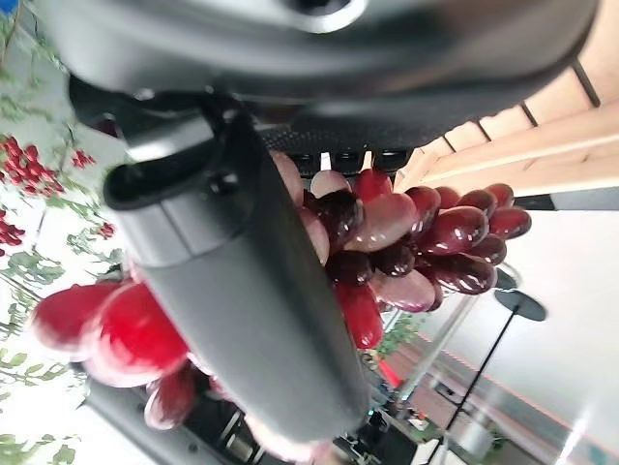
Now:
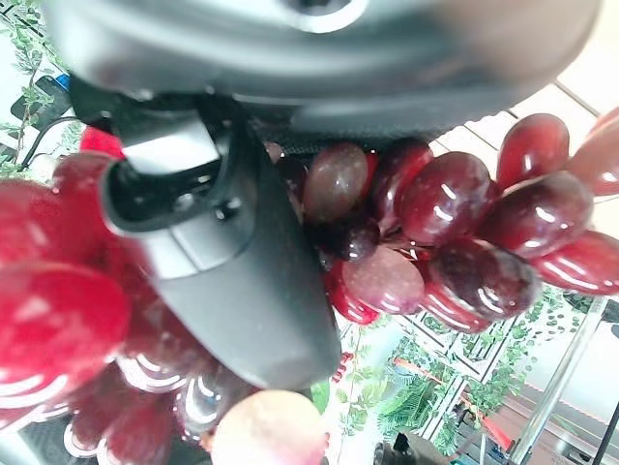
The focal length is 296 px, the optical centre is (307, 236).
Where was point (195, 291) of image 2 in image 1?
moved
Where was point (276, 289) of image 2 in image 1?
moved
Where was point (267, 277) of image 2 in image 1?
moved
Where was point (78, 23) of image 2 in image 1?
on the gripper
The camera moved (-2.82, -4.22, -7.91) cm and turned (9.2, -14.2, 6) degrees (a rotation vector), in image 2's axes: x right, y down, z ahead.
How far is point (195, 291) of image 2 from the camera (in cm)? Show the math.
Same point in image 1: it moved, so can't triangulate
Depth by eye ≈ 6.0 cm
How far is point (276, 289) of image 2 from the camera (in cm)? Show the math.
Same point in image 1: it moved, so can't triangulate
Depth by eye ≈ 6.6 cm
